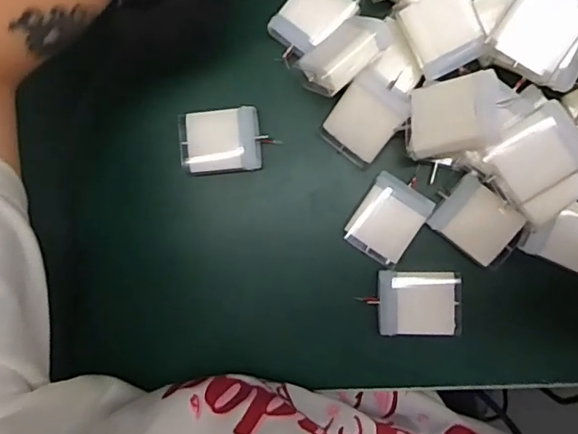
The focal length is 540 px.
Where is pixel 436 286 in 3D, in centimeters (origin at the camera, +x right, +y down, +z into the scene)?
(9.4, 4.4, 34.2)

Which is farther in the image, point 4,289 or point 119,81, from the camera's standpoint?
point 119,81

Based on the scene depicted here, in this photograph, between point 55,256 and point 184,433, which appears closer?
point 184,433

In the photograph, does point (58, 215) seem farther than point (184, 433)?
Yes

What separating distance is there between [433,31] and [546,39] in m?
0.063

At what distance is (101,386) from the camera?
1.001 ft

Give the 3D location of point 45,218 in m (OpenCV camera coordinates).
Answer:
(-0.144, 0.001, 0.318)

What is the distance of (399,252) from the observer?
0.349 metres

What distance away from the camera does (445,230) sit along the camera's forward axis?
13.53 inches

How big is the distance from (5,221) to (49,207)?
87mm

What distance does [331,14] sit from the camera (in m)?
0.350

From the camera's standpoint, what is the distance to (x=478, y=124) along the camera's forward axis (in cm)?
30.1

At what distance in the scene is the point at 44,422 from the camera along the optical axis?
0.795ft

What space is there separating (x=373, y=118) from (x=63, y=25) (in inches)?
7.13

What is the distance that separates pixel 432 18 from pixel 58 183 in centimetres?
24.3

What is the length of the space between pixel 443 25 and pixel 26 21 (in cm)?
22.7

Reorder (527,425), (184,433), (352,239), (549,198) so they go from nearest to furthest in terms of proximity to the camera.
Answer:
(184,433) → (549,198) → (352,239) → (527,425)

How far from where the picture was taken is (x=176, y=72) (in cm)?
34.5

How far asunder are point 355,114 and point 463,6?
89mm

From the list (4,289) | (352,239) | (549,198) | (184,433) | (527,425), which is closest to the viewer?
(4,289)

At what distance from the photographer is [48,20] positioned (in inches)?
9.77

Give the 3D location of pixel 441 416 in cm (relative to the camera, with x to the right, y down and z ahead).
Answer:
(10.2, 13.3, 35.9)

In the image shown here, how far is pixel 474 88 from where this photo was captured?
0.989 feet
